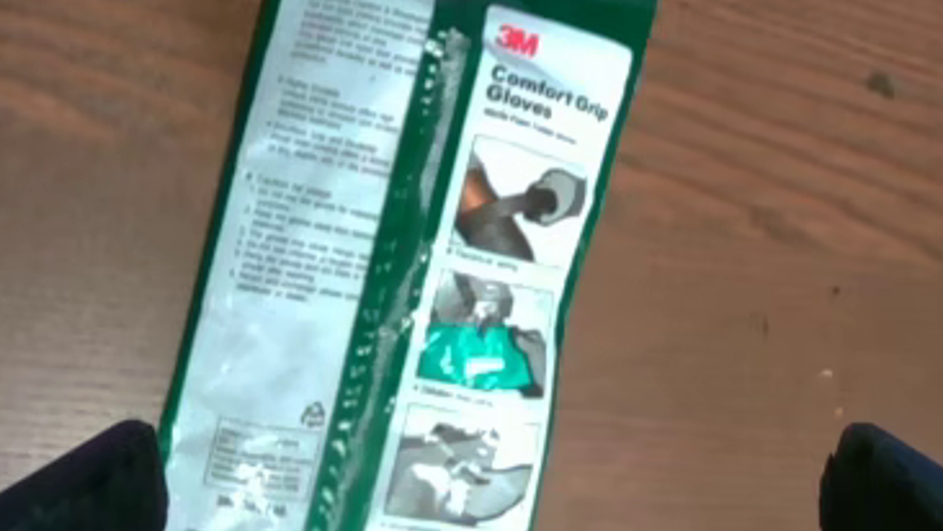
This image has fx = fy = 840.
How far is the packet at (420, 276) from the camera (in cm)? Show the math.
Actual size ≈ 12.5 cm
Edge pixels: (212, 228), (566, 311)
Apparent size = √((566 - 212)² + (311 - 228)²) = 364 px
Depth = focal length · actual size / apparent size = 840 · 12.5 / 364 = 28.8 cm
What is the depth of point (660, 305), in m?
0.331
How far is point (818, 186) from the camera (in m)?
0.355
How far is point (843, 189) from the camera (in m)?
0.359
